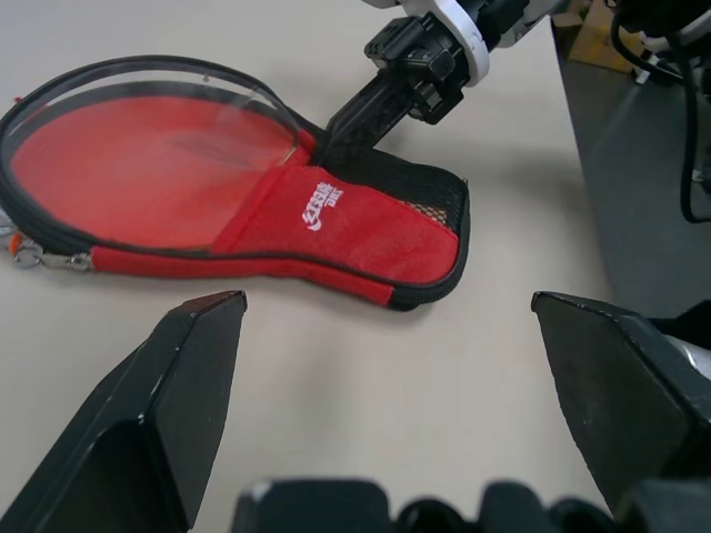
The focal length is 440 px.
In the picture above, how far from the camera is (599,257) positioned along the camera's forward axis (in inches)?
10.43

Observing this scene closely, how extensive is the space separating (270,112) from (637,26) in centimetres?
23.5

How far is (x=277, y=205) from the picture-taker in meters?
0.23

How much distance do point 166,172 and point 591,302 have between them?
0.23 metres

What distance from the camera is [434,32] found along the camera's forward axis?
0.23 metres

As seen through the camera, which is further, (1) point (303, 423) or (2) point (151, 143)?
(2) point (151, 143)

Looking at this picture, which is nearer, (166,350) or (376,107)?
(166,350)

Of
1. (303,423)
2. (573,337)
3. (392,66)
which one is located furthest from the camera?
(392,66)

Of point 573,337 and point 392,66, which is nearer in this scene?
point 573,337

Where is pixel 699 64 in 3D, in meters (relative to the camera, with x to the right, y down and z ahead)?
(0.209, -0.125, 0.263)

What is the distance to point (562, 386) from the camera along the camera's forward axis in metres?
0.09

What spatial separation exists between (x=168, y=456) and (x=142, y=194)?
0.20m

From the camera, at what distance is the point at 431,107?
253 mm

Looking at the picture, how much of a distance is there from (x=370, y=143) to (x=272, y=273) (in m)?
0.10

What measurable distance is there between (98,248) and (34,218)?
1.55 inches

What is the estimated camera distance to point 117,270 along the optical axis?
0.20m

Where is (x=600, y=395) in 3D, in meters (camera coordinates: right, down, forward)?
(0.043, 0.022, 0.077)

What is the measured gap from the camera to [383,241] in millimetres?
222

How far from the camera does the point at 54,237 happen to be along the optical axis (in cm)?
20.2

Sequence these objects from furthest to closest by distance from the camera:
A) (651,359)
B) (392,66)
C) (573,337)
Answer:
(392,66) > (573,337) > (651,359)

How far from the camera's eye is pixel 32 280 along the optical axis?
7.86 inches

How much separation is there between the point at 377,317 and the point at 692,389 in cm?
15.7

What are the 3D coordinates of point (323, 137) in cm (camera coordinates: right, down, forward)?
(-2.0, -8.4, 27.7)
